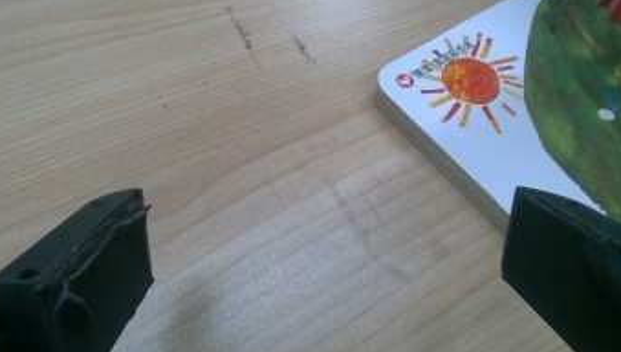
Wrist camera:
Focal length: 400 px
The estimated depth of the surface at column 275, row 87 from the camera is 16.1 cm.
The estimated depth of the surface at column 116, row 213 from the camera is 7.6 cm.
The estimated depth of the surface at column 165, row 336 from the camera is 11.3 cm.
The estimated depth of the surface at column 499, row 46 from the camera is 16.4 cm.
